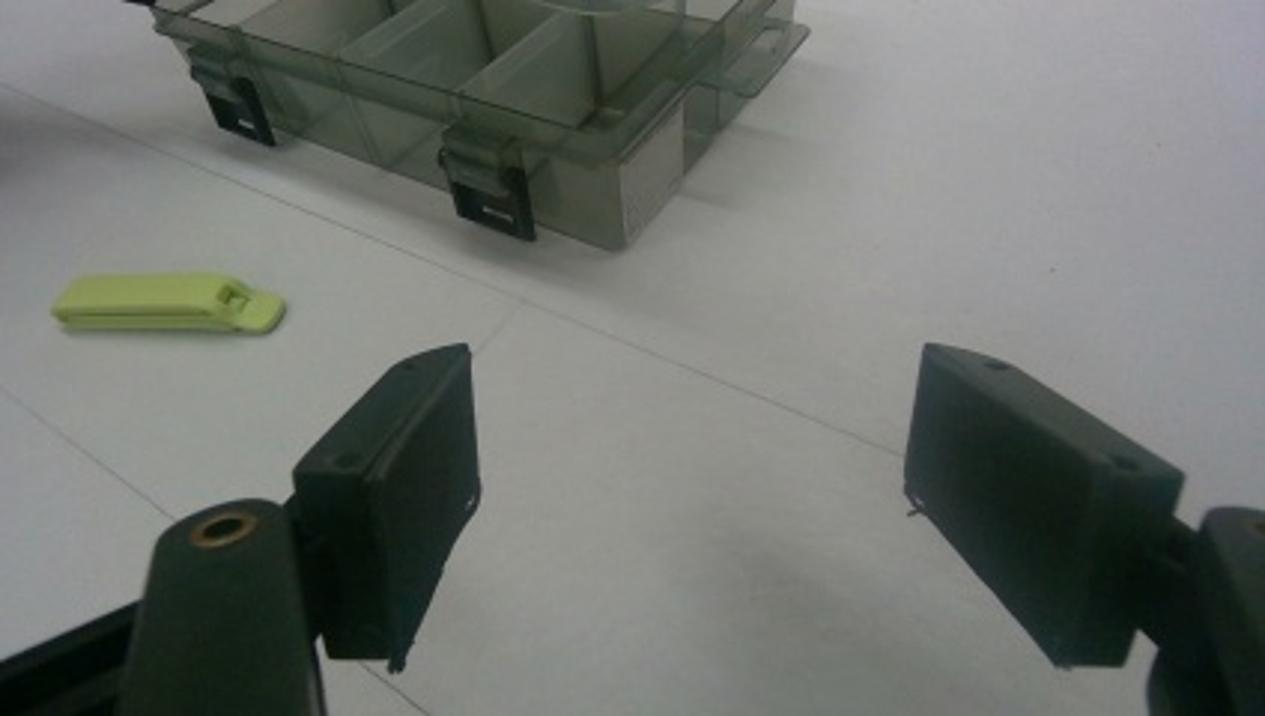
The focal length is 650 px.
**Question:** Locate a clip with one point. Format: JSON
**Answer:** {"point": [162, 302]}

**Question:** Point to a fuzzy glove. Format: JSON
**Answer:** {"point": null}

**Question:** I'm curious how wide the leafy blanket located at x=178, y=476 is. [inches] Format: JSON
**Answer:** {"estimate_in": null}

